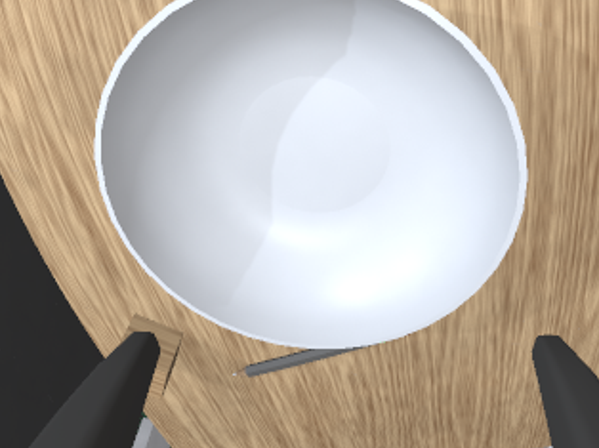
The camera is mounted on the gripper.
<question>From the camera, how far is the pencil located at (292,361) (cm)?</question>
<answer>31.1 cm</answer>
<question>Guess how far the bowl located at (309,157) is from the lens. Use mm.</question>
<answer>227 mm</answer>
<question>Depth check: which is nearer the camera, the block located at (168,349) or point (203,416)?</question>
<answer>The block located at (168,349)</answer>
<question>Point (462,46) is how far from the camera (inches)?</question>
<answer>5.8 in</answer>
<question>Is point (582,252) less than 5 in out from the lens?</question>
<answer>No</answer>
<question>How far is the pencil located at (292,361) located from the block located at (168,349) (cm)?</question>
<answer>8.0 cm</answer>
